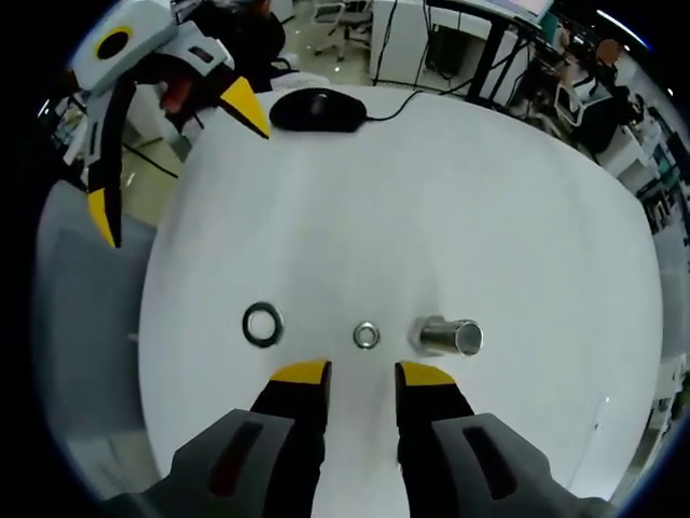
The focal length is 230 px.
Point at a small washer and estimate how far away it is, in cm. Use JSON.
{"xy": [366, 336], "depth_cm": 16.2}
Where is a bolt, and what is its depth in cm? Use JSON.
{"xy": [449, 336], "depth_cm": 10.6}
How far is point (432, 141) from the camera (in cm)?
21.7
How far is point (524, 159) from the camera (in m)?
0.217
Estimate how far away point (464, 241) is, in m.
0.183
